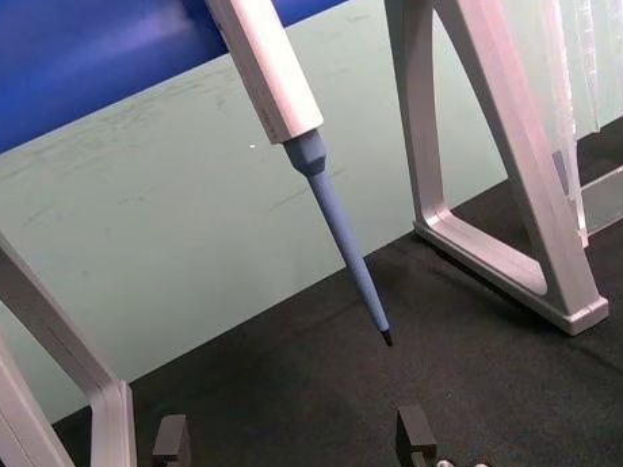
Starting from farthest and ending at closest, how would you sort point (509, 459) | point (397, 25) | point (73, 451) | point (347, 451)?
1. point (73, 451)
2. point (397, 25)
3. point (347, 451)
4. point (509, 459)

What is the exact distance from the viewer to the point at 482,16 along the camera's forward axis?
0.847ft

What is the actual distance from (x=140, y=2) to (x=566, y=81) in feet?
0.816

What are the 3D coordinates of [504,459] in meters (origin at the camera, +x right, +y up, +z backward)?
(0.089, -0.105, -0.257)

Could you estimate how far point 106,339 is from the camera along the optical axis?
2.205 ft

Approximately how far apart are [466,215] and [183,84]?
36.3 cm

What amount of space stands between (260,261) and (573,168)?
458 millimetres

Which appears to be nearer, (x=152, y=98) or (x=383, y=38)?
(x=152, y=98)

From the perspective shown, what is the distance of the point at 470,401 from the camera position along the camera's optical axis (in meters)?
0.289

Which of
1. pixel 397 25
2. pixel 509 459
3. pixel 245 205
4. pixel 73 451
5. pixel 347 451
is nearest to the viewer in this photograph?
pixel 509 459

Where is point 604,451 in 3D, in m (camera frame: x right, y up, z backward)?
(0.128, -0.096, -0.246)

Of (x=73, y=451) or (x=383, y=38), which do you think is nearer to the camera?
(x=73, y=451)

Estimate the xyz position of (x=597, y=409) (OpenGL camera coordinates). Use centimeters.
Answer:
(13.5, -8.3, -26.3)

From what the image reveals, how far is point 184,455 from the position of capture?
0.164 meters

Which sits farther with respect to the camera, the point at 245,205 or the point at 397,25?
the point at 245,205

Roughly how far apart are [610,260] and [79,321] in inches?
22.59

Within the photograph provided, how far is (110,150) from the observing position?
60.4 cm

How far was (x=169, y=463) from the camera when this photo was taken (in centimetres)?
15.4

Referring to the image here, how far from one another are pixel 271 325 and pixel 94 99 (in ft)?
0.766

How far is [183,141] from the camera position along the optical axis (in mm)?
635

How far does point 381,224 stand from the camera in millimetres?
800

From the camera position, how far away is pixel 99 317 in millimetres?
660

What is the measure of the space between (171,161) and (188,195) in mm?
48
